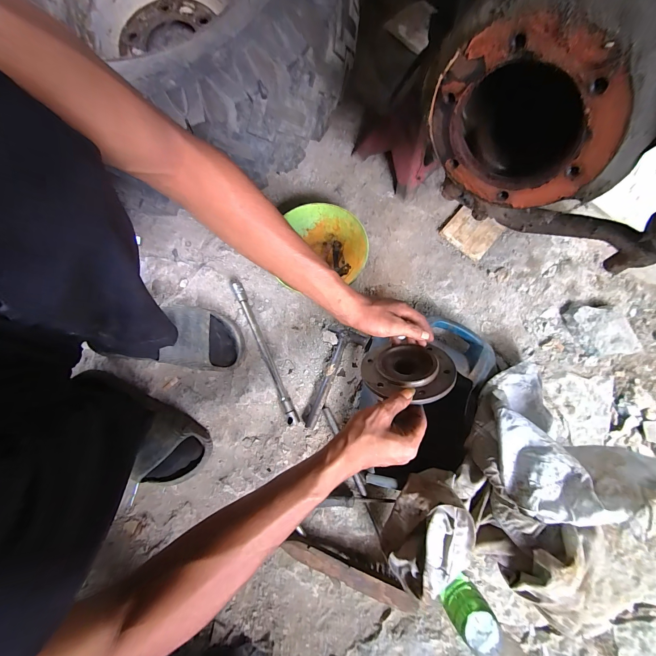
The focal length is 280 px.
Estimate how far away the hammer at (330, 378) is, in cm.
55.9
